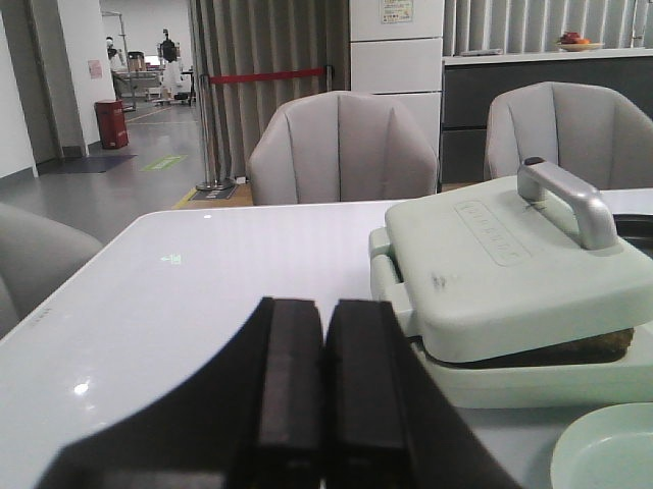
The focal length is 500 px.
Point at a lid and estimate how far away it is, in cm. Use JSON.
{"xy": [506, 274], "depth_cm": 36.6}
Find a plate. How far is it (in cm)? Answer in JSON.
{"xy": [604, 452], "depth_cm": 33.3}
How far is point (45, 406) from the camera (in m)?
0.420
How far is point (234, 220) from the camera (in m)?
0.867
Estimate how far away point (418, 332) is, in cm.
36.6
